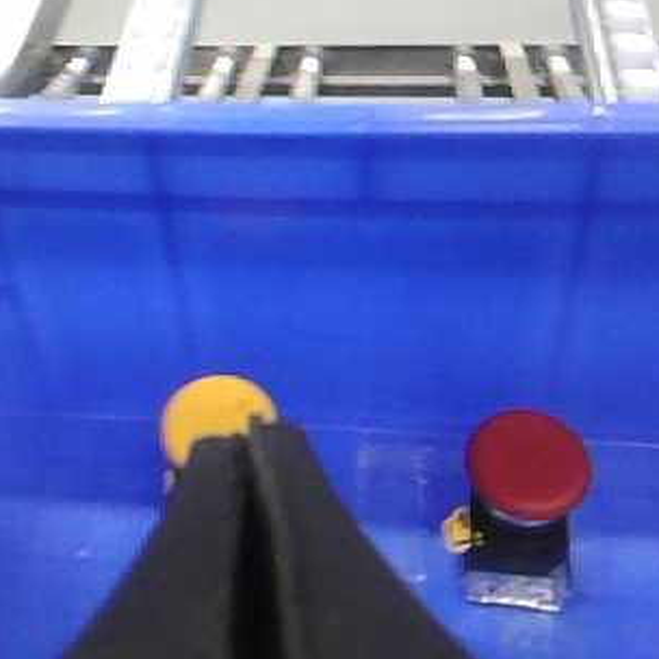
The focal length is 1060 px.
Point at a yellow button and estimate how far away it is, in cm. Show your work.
Location: (215, 406)
Endpoints: (161, 437), (259, 388)
Apparent size = √((259 - 161)² + (437 - 388)²) = 110 px
Actual size ≈ 3.6 cm
Distance = focal length · actual size / apparent size = 1060 · 3.6 / 110 = 34.7 cm
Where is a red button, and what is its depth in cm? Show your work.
Location: (527, 460)
Endpoints: (467, 464), (590, 464)
Apparent size = 590 - 467 = 123 px
Actual size ≈ 3.7 cm
Distance = focal length · actual size / apparent size = 1060 · 3.7 / 123 = 31.9 cm
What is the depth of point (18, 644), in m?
0.374
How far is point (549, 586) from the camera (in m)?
0.356
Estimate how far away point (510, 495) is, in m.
0.321
